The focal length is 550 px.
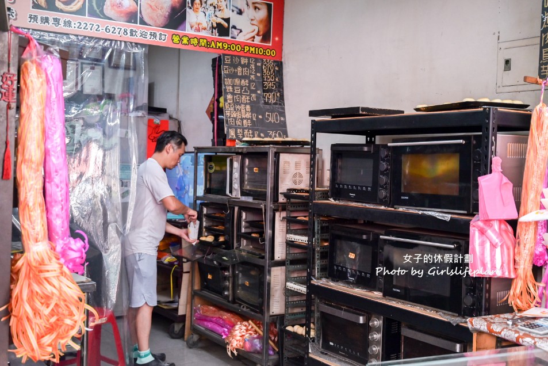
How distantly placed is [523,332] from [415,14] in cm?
240

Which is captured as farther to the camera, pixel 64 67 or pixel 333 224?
pixel 333 224

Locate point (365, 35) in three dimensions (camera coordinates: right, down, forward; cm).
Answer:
(70, -112, 421)

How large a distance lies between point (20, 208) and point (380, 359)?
2.10 meters

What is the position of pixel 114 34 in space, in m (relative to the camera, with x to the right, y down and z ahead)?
(-1.11, -1.04, 3.85)

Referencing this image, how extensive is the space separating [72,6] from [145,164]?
1.23 metres

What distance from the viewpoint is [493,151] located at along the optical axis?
249cm

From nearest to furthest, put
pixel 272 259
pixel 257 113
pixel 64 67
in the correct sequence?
pixel 64 67, pixel 272 259, pixel 257 113

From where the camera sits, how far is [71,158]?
3.63m

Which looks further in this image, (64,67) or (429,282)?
(429,282)

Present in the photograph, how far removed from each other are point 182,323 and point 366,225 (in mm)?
2438

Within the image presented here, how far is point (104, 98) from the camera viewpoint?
147 inches

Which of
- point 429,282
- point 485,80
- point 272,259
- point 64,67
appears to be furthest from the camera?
point 272,259

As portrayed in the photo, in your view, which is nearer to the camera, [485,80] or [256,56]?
[485,80]

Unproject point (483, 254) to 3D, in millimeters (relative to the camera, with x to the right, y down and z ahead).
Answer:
(947, 324, 2496)

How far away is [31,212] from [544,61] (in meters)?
2.52

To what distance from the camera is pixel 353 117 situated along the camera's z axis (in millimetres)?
3301

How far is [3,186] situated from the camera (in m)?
1.79

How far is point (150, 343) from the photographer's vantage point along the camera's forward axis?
196 inches

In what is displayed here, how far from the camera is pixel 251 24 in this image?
459 cm

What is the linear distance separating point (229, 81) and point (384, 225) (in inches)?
78.5

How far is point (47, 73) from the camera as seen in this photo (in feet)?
6.28

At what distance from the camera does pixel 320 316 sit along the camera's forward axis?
3523 mm
